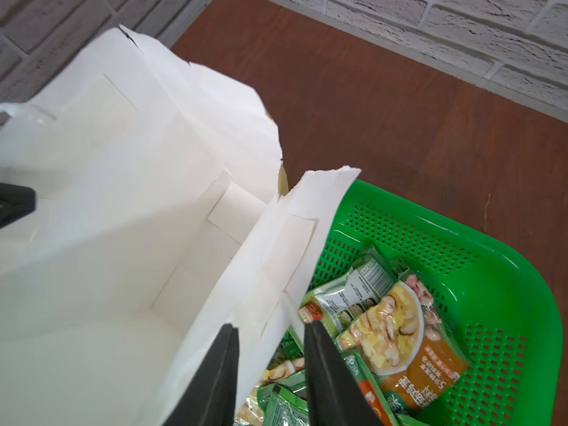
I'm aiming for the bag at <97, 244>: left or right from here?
Left
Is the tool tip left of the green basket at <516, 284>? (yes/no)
Yes
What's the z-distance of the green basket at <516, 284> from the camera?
About 25.3 centimeters
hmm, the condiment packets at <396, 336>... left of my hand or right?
Right
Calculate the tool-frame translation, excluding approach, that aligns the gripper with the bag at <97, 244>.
Left 16.4 centimeters and down 5.7 centimeters
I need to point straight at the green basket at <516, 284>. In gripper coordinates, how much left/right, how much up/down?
Right 23.4 centimeters and down 10.0 centimeters
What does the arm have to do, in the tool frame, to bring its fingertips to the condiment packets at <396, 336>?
Right 13.4 centimeters, down 17.5 centimeters and forward 13.0 centimeters
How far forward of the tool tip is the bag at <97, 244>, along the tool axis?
About 12.7 centimeters
